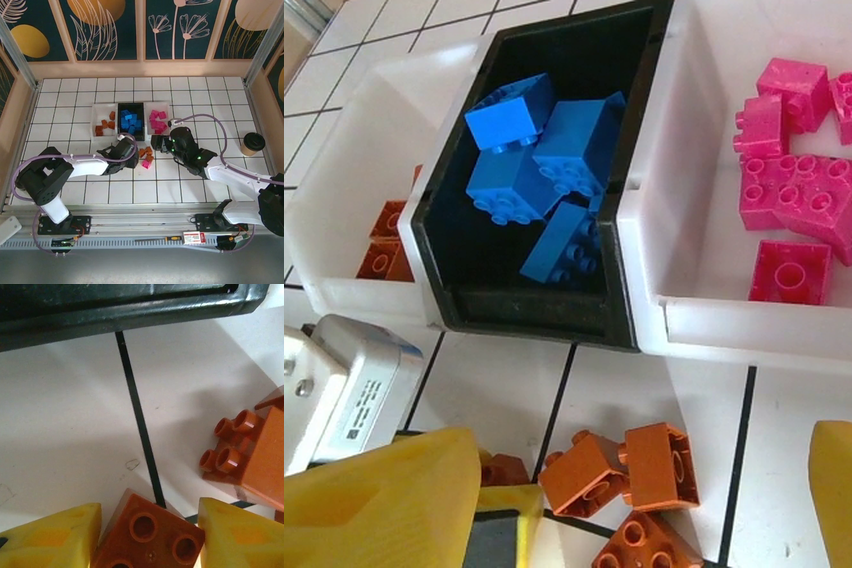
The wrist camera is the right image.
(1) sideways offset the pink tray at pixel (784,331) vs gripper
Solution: Right 5.9 cm.
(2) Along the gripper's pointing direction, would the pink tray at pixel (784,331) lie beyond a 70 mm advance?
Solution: Yes.
